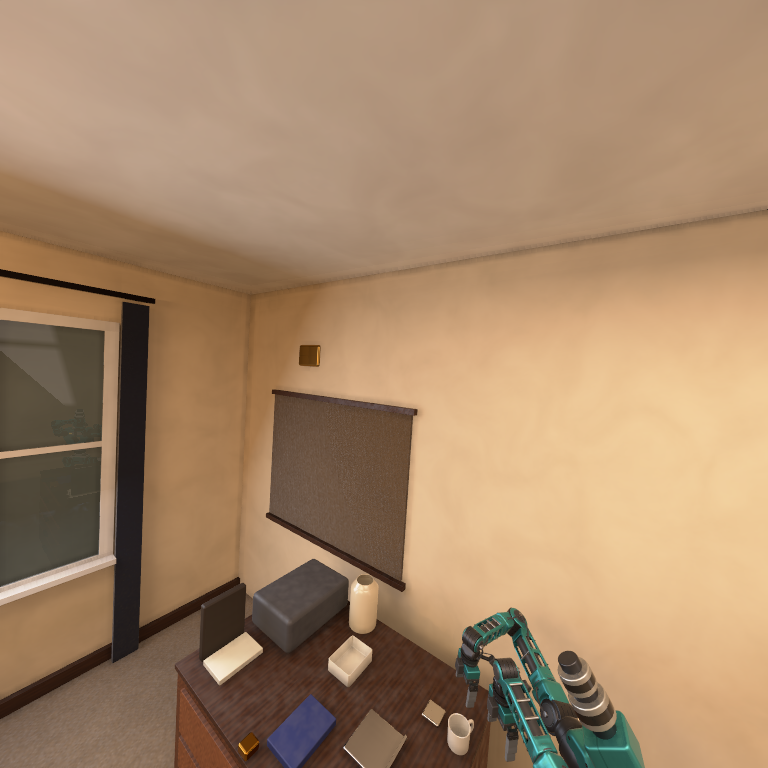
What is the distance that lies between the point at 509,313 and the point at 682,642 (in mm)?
1585

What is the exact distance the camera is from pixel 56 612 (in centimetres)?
214.1

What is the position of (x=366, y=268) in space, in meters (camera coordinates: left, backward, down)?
(0.118, -2.090, -0.776)

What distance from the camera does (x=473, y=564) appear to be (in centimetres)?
177.8

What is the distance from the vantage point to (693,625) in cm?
125.2

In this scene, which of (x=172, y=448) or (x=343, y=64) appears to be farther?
(x=172, y=448)

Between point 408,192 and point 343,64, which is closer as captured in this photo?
point 343,64

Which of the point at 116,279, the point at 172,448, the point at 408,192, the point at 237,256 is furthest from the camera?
the point at 172,448

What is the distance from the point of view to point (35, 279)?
1.87m

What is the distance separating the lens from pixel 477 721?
4.379 feet

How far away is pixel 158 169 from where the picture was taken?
113.4cm

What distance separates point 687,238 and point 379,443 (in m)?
1.84

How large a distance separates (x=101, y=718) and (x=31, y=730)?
36.0 cm

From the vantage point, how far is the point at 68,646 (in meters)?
2.20

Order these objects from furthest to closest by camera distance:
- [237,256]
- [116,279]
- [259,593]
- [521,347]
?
[116,279] > [237,256] > [259,593] > [521,347]

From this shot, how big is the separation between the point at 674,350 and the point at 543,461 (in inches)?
28.35

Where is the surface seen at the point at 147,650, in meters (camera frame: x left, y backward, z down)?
(1.870, -2.460, 2.107)

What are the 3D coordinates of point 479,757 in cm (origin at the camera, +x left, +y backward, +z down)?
(-40.7, -132.7, 159.4)

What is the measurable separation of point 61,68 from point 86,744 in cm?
325.3

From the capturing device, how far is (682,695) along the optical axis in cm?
127.0

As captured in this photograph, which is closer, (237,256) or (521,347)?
(521,347)

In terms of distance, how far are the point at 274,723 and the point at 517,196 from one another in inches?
90.72

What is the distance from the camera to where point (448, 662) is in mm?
1865
